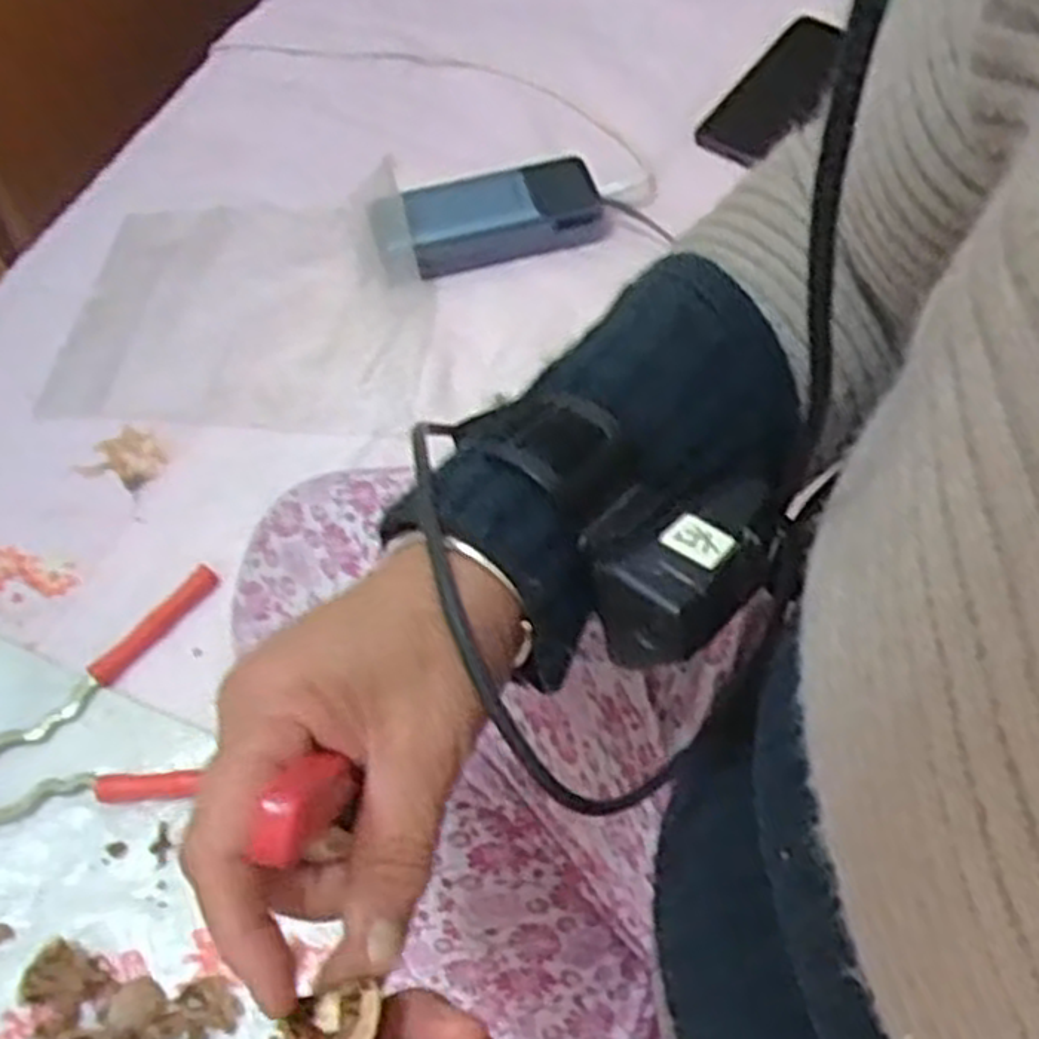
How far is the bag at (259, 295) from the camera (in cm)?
71.8
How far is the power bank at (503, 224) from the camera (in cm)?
73.8
